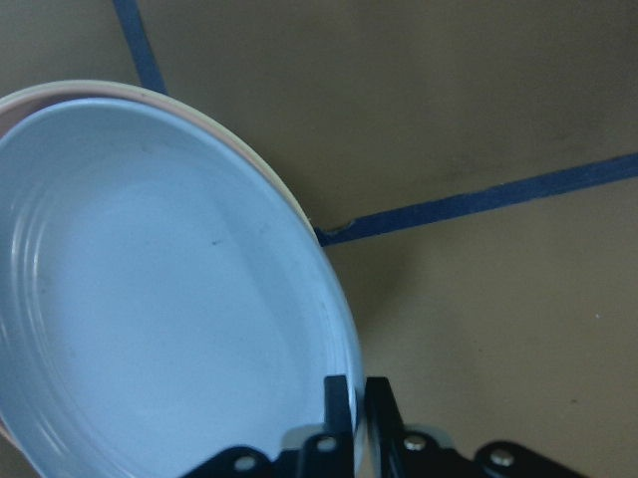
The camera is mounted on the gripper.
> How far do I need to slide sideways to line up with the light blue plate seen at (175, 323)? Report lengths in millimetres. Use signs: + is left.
78
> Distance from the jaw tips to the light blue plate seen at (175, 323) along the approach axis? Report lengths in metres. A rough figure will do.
0.05
